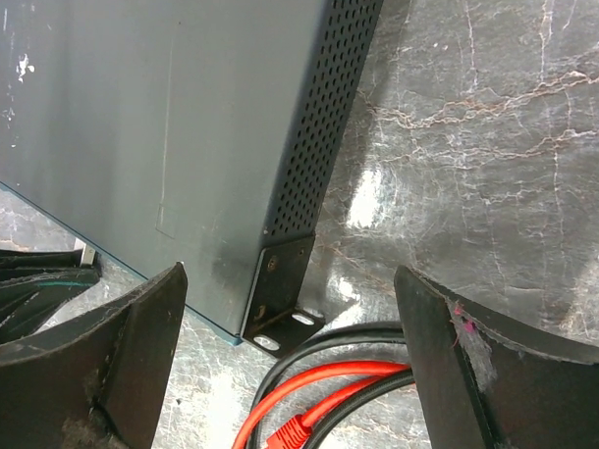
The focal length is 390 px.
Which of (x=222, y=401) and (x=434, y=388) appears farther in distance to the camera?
(x=222, y=401)

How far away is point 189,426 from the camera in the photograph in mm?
246

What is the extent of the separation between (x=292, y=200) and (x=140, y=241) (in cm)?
8.2

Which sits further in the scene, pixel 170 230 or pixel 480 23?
pixel 170 230

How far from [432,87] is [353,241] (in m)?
0.073

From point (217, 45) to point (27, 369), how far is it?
130 millimetres

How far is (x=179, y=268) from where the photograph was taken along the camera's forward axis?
0.142 meters

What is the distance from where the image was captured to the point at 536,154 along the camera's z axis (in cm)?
13.7

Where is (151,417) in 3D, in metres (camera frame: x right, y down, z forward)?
(-0.044, 0.057, 0.113)

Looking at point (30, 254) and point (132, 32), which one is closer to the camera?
point (132, 32)

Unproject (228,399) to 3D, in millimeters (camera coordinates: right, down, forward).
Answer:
(-42, 104, 226)

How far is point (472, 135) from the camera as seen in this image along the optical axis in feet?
0.483

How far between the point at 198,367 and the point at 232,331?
93 mm

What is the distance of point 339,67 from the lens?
14.8 cm

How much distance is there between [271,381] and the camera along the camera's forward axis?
0.203m

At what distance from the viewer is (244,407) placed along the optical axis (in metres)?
0.220

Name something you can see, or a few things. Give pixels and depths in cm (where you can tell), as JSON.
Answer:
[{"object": "plug", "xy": [283, 438], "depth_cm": 18.8}, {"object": "red cable", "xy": [353, 368]}, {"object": "dark grey box", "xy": [160, 115], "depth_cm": 16.9}, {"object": "grey veined worktop", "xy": [504, 134], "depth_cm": 14.2}]

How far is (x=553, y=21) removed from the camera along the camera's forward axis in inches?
5.16
